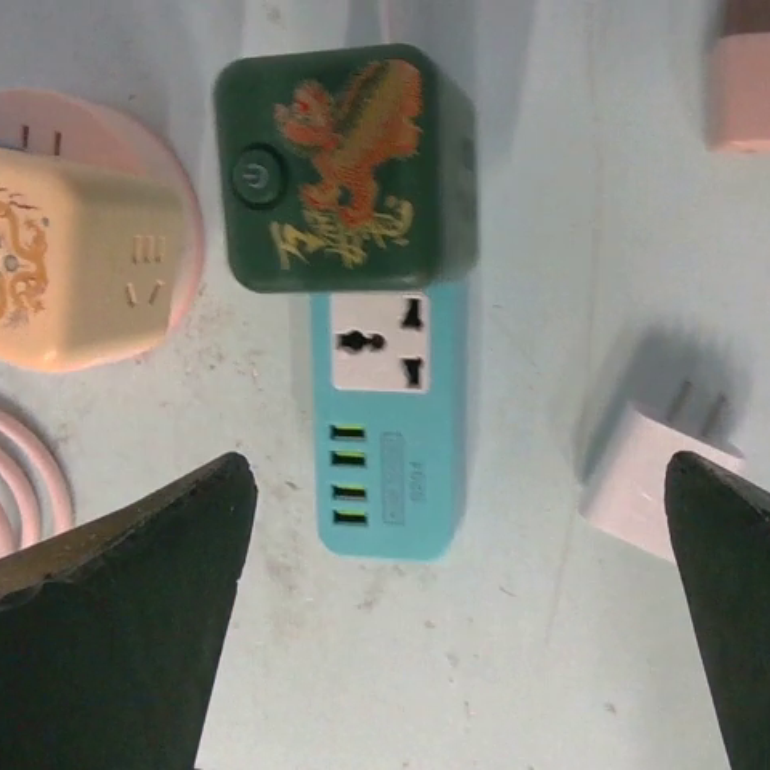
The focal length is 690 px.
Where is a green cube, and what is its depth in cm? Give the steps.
Pixel: (347, 151)
Endpoints: (339, 51), (360, 289)
Size in the image = √((360 − 339)² + (289 − 51)²) = 239 px
True size ≈ 5.4 cm
Distance = focal length × true size ÷ size in the image = 690 × 5.4 ÷ 239 = 15.6 cm
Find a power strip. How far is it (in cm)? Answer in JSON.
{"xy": [390, 337], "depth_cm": 23.0}
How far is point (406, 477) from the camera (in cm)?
23.8
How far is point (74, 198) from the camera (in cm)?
18.1
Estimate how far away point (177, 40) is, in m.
0.254
